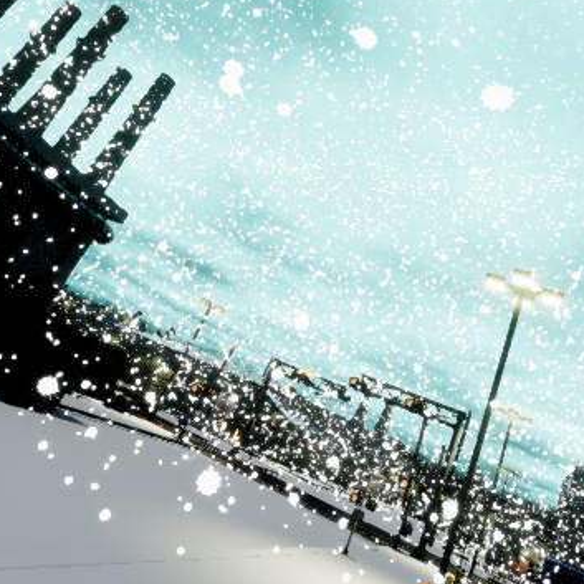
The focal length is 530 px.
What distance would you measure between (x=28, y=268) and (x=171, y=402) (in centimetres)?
5327

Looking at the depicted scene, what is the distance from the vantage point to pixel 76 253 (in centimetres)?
3198

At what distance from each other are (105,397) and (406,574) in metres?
15.9

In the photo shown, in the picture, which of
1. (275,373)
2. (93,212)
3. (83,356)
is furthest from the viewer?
(93,212)

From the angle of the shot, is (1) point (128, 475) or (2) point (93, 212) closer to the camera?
(1) point (128, 475)

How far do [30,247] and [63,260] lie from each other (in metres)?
1.95

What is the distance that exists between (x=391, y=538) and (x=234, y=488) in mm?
15682

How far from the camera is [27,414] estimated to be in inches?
901

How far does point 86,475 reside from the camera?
1676 cm

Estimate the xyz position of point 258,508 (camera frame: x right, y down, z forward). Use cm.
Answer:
(-129, 956, 2609)

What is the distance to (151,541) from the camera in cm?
1302

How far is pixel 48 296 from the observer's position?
31418 millimetres

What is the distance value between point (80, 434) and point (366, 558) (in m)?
12.6

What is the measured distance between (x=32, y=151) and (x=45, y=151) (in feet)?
1.88

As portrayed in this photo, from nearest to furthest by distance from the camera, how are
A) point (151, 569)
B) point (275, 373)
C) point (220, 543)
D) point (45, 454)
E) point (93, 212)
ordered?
point (275, 373) < point (151, 569) < point (220, 543) < point (45, 454) < point (93, 212)

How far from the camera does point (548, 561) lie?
30.2 metres

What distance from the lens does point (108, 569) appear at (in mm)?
9243

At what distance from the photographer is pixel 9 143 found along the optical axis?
88.4ft

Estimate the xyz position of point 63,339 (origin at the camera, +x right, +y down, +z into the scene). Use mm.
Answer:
(-9623, 1779, 24523)

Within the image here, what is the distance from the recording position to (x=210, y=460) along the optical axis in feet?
127

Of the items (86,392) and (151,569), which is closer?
(151,569)

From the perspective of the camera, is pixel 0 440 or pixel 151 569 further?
pixel 0 440

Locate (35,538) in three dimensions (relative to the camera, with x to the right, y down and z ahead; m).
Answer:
(-4.21, 4.00, 10.12)
